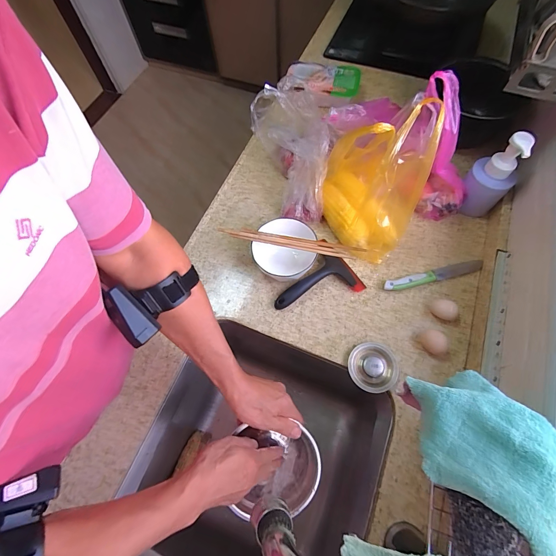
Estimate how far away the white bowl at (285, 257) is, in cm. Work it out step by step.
Opposite edges: (251, 255), (316, 255)
Physical size across the line of sight ≈ 12.9 cm
Size in the image = 316 - 251 = 65 px
Focal length ≈ 310 px
Distance from the camera = focal length * physical size / size in the image = 310 * 12.9 / 65 = 61.5 cm
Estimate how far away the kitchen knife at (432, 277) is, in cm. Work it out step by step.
Opposite edges: (383, 287), (482, 264)
Physical size across the line of sight ≈ 19.8 cm
Size in the image = sqrt((482 - 383)^2 + (287 - 264)^2) = 102 px
Distance from the camera = focal length * physical size / size in the image = 310 * 19.8 / 102 = 60.2 cm
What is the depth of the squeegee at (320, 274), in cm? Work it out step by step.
Opposite edges: (274, 304), (364, 283)
Physical size across the line of sight ≈ 18.0 cm
Size in the image = sqrt((364 - 274)^2 + (304 - 283)^2) = 92 px
Distance from the camera = focal length * physical size / size in the image = 310 * 18.0 / 92 = 60.7 cm
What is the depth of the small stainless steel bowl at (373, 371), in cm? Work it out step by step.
Opposite edges: (347, 367), (398, 367)
Physical size across the line of sight ≈ 8.9 cm
Size in the image = 398 - 347 = 51 px
Distance from the camera = focal length * physical size / size in the image = 310 * 8.9 / 51 = 54.1 cm
